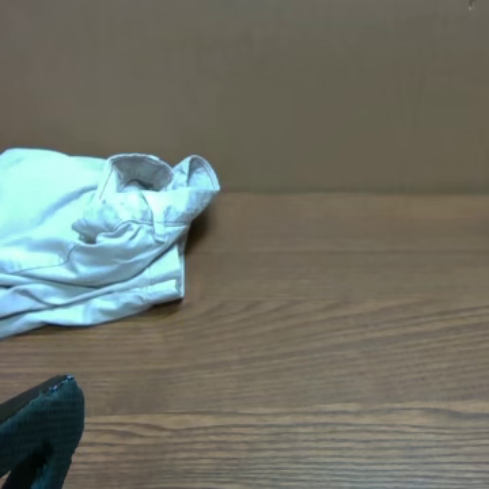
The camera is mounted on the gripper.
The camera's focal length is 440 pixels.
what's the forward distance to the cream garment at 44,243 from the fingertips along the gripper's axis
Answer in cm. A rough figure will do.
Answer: Close to 27 centimeters.
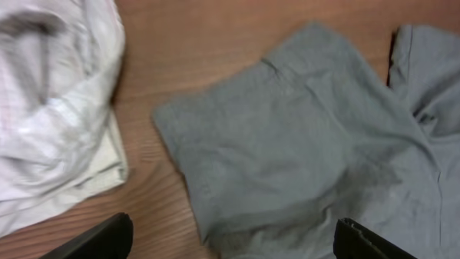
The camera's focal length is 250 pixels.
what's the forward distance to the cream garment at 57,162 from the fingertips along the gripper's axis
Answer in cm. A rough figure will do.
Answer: Close to 12 centimeters.
